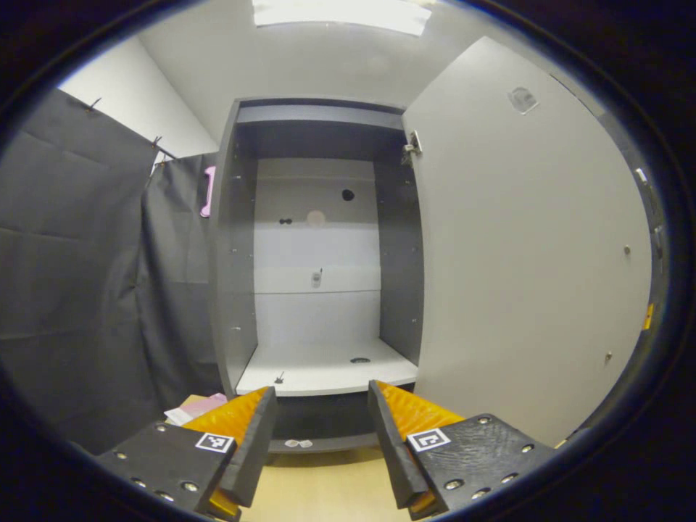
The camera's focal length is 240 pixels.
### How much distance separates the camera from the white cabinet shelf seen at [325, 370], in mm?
Looks like 437 mm.

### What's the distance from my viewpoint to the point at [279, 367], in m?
Depth: 0.438 m.

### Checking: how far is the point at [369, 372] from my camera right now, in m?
The depth is 0.424 m.

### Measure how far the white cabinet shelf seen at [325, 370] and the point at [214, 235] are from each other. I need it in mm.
~370 mm

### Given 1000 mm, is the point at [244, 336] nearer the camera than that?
yes

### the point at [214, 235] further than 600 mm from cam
no

